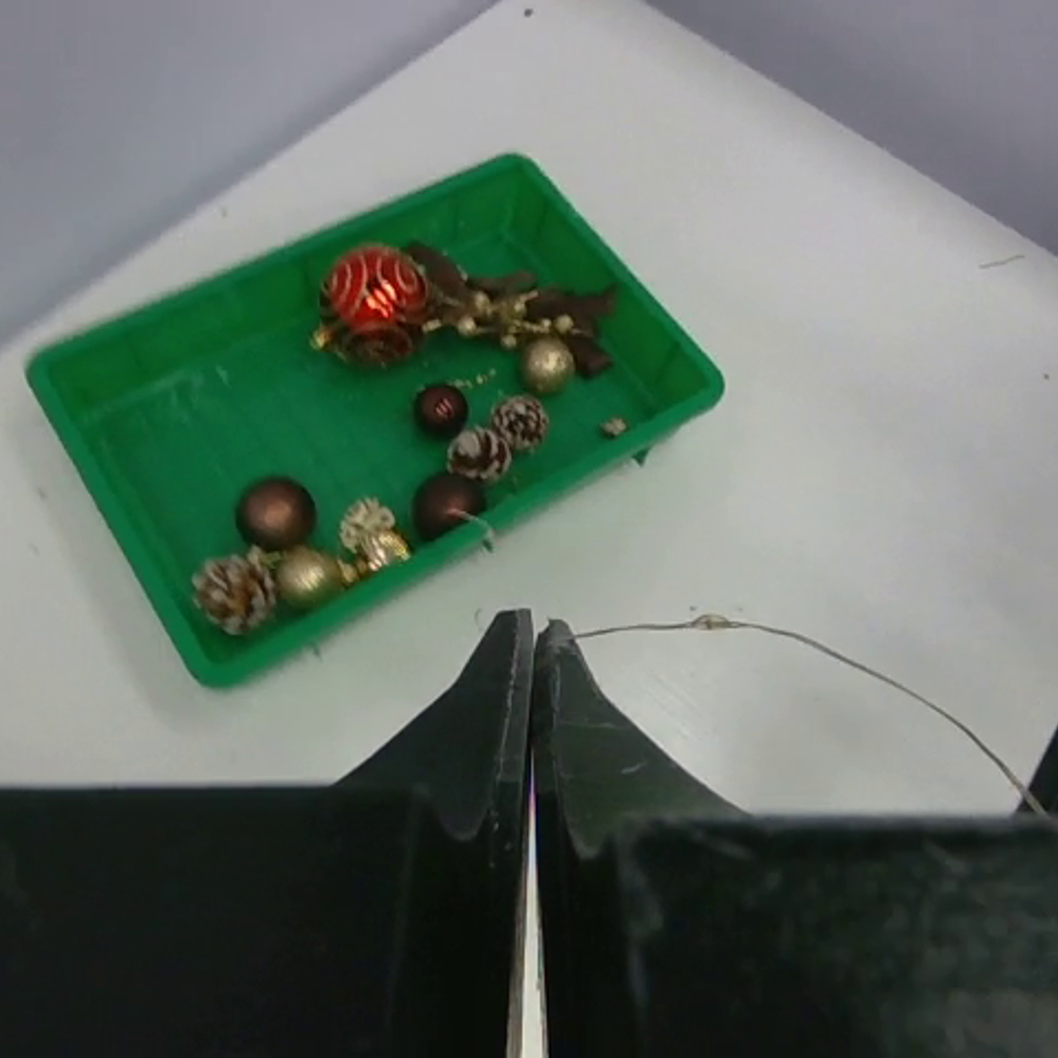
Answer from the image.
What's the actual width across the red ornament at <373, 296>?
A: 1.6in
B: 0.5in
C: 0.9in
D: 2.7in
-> D
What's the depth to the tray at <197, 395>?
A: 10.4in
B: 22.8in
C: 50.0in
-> B
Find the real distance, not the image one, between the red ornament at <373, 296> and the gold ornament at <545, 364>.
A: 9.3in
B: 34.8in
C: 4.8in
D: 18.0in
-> C
